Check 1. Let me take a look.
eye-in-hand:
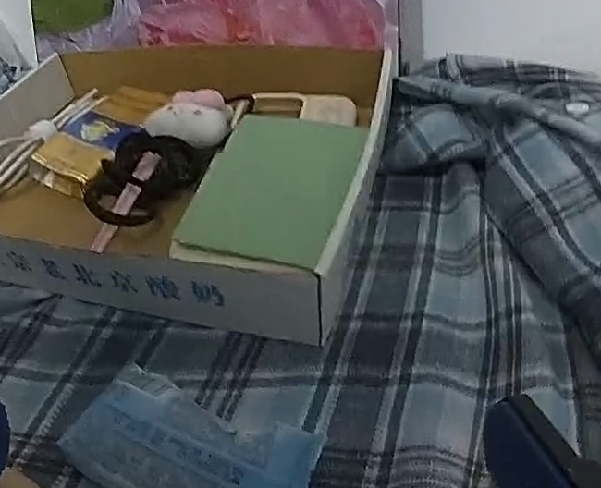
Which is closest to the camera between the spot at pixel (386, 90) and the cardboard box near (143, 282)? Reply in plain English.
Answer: Comparing the spot at pixel (386, 90) with the cardboard box near (143, 282), the nearer to the camera is the cardboard box near (143, 282).
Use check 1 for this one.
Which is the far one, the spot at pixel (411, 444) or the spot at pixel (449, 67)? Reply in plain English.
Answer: For the spot at pixel (411, 444) versus the spot at pixel (449, 67), the deeper object is the spot at pixel (449, 67).
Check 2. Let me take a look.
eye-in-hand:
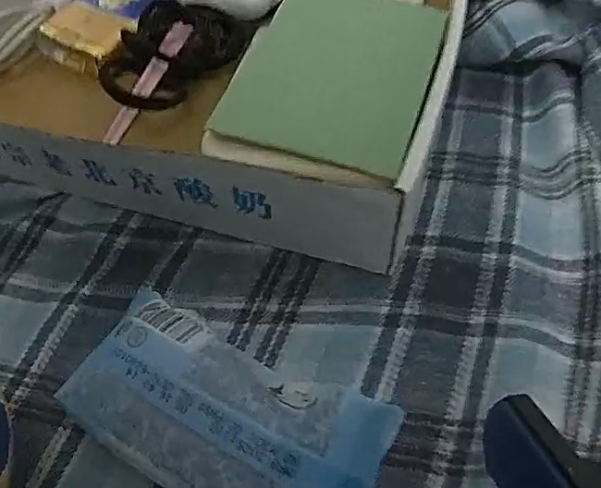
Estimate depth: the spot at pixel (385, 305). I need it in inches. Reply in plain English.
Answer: The scene depth at the spot at pixel (385, 305) is 6.5 in.
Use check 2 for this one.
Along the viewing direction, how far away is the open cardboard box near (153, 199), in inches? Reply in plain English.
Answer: The open cardboard box near (153, 199) is at a depth of 7.0 in.
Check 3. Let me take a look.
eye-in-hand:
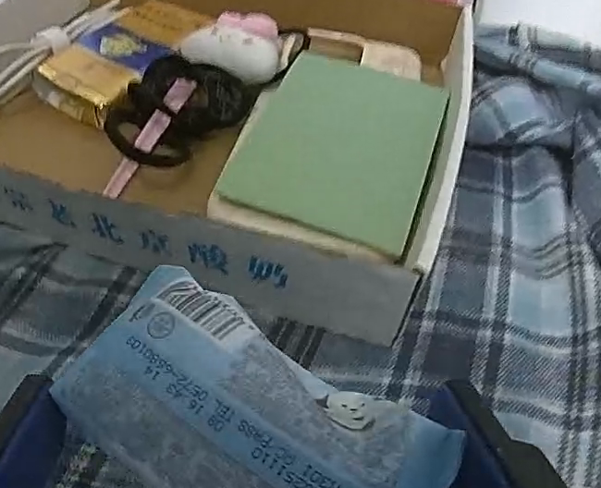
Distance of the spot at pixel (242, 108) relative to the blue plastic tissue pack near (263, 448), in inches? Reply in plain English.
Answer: Straight-line distance, the blue plastic tissue pack near (263, 448) to the spot at pixel (242, 108): 6.6 in.
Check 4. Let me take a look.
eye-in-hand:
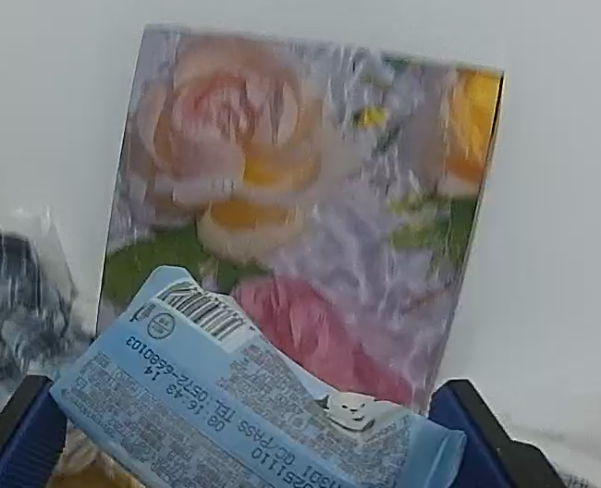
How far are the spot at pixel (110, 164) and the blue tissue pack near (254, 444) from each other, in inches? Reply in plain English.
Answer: The spot at pixel (110, 164) and the blue tissue pack near (254, 444) are 18.5 in apart.
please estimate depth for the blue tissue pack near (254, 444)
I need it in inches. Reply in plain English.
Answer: The camera's distance to the blue tissue pack near (254, 444) comes out to 3.6 in.
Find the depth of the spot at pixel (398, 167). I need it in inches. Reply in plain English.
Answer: Relative to the camera, the spot at pixel (398, 167) sits at a depth of 15.4 in.
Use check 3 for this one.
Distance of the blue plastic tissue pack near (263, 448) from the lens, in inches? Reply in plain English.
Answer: The distance from the camera to the blue plastic tissue pack near (263, 448) is 3.6 in.
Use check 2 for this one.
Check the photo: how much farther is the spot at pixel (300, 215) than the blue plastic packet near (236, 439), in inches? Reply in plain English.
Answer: The difference in camera distance, the spot at pixel (300, 215) minus the blue plastic packet near (236, 439), is 1.8 in.
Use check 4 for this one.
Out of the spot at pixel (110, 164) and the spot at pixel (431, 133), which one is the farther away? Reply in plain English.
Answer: Comparing the spot at pixel (110, 164) with the spot at pixel (431, 133), the object at greater depth is the spot at pixel (110, 164).
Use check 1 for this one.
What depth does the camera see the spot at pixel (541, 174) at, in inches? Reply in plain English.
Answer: The camera's distance to the spot at pixel (541, 174) comes out to 9.1 in.
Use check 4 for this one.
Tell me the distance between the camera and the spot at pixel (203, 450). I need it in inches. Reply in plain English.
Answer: The spot at pixel (203, 450) appears at a camera distance of 3.7 in.
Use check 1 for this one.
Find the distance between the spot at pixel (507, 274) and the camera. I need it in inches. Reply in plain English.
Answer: The estimated depth of the spot at pixel (507, 274) from the camera is 8.4 in.
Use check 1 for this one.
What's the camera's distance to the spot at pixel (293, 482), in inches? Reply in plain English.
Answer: Measured from the camera, the spot at pixel (293, 482) is 5.7 in away.
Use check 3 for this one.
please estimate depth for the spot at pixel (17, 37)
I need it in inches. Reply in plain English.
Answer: The image puts the spot at pixel (17, 37) at a depth of 10.7 in.
